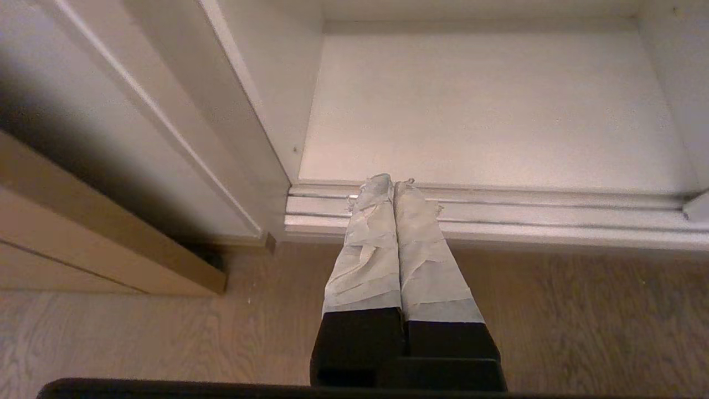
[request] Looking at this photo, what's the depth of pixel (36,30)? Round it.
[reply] Somewhere near 0.29 m.
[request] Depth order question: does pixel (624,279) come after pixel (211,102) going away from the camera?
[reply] yes
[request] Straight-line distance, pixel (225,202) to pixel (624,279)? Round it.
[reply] I'd say 0.71 m.
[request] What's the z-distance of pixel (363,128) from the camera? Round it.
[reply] Maybe 0.75 m.
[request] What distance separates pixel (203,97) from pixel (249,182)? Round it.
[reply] roughly 0.16 m
